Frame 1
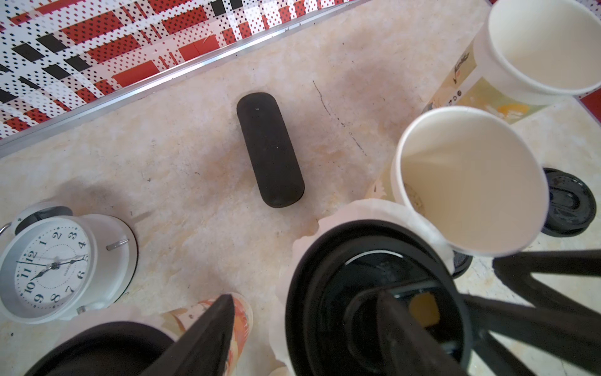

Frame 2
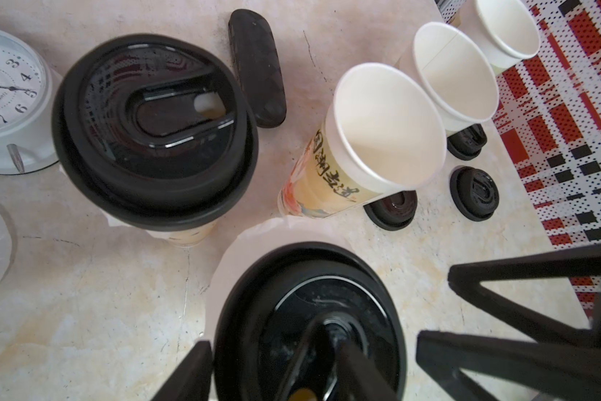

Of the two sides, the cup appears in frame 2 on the right.
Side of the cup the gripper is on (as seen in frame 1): left
